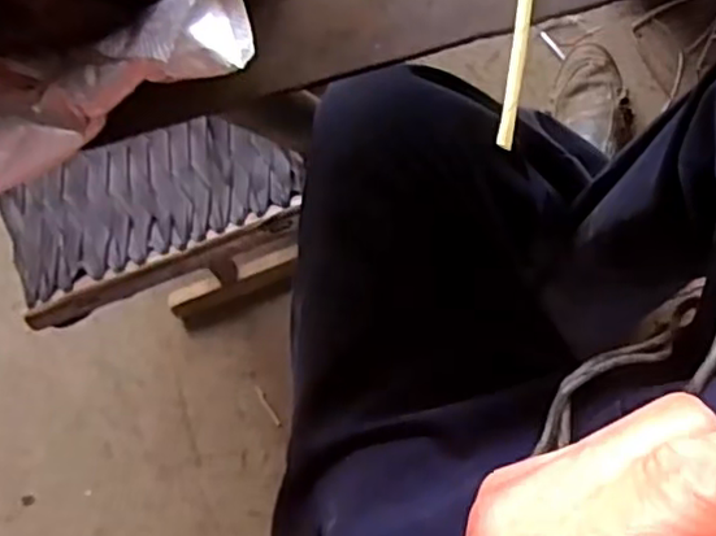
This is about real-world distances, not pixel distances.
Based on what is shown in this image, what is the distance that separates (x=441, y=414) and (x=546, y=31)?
0.659 m

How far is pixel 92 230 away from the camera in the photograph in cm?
75.9

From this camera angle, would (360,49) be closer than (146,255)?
Yes

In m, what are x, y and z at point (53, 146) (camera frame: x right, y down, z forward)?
(-0.113, -0.048, 0.322)

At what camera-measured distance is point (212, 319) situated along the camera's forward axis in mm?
1036

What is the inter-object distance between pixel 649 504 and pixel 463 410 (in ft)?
0.860

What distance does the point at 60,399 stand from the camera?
3.529 feet

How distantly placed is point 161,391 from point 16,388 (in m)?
0.181

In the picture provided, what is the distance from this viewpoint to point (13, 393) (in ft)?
3.570

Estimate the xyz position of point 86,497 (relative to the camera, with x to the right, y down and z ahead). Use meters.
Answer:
(-0.321, 0.276, 1.067)

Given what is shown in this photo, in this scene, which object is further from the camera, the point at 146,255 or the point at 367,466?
the point at 146,255

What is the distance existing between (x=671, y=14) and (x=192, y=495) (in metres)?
0.833

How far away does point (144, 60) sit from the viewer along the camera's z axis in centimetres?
31.1

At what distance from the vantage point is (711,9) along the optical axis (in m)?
0.890

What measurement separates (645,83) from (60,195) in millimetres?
651

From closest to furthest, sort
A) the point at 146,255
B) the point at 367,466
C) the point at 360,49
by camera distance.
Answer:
the point at 360,49
the point at 367,466
the point at 146,255

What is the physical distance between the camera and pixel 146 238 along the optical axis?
0.743 metres

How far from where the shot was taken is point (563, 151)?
69.1 centimetres

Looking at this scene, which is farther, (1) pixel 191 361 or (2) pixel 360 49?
(1) pixel 191 361

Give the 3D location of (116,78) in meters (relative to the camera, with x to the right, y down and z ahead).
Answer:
(-0.091, -0.074, 0.317)

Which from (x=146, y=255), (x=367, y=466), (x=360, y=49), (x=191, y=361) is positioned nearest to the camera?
(x=360, y=49)

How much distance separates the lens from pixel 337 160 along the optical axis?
19.22 inches

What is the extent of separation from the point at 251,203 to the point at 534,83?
0.417 m
